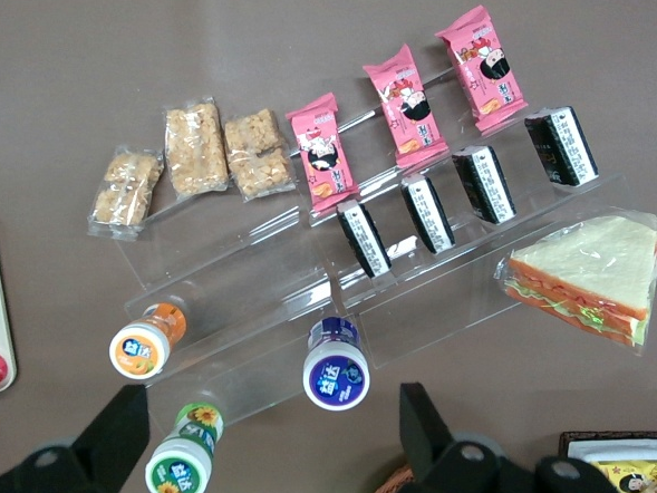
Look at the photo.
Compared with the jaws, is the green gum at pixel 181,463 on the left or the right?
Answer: Left.
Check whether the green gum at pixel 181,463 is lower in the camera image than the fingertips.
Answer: Yes.
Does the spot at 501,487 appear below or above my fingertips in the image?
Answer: Below.
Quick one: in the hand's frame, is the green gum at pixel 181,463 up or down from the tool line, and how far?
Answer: Down 17 centimeters.
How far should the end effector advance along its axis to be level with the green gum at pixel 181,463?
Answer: 20 centimeters.
